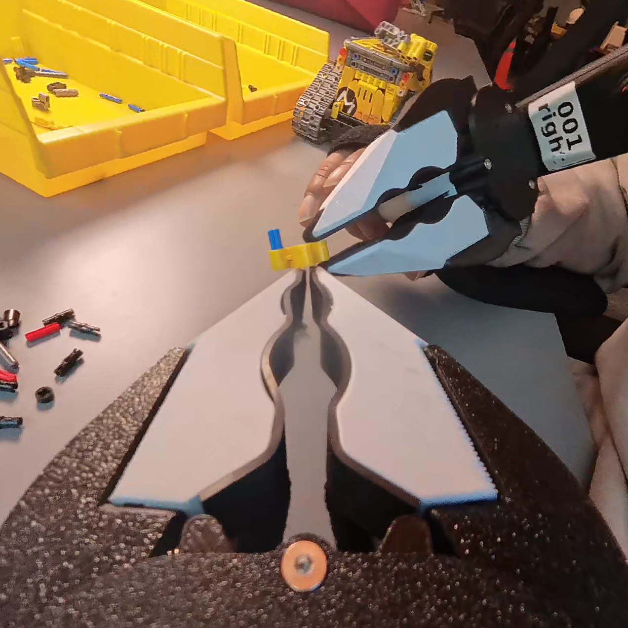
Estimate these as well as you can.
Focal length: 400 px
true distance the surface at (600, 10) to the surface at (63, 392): 138.4 cm
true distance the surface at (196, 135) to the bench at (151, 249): 18.2 cm
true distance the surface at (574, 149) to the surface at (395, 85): 29.7 cm
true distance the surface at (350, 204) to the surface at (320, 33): 49.3 cm
